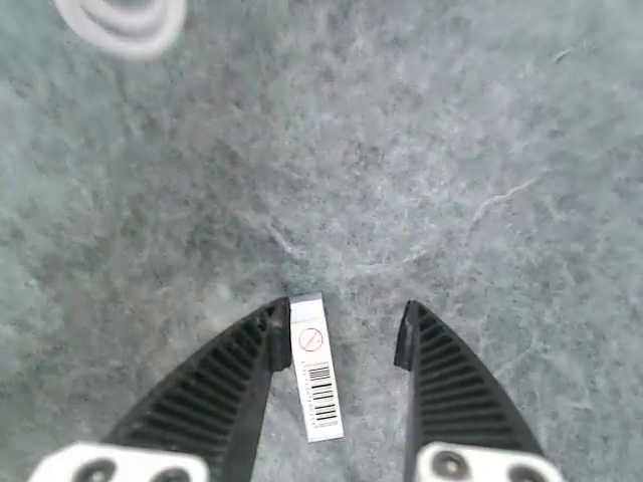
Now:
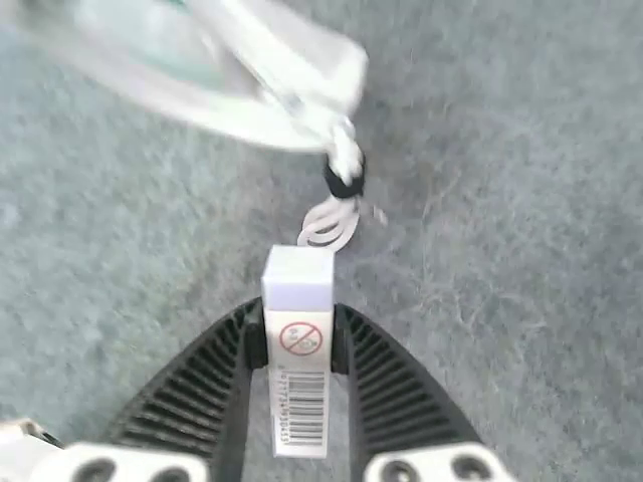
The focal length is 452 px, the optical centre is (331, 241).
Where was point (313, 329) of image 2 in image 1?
moved
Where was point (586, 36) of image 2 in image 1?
out of view
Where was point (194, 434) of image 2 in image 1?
on the gripper
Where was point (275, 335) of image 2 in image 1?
moved
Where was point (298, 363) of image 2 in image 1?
moved
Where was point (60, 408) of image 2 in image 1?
out of view
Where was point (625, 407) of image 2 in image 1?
out of view
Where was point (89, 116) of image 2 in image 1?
out of view
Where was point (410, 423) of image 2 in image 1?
on the gripper
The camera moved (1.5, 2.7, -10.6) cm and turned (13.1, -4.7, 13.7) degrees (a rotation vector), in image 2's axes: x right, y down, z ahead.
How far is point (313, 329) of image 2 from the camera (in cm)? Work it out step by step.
In image 1: it moved, so can't triangulate
Depth by eye ≈ 12.2 cm
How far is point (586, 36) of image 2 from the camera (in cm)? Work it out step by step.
In image 1: out of view, so can't triangulate
Depth by eye ≈ 35.4 cm
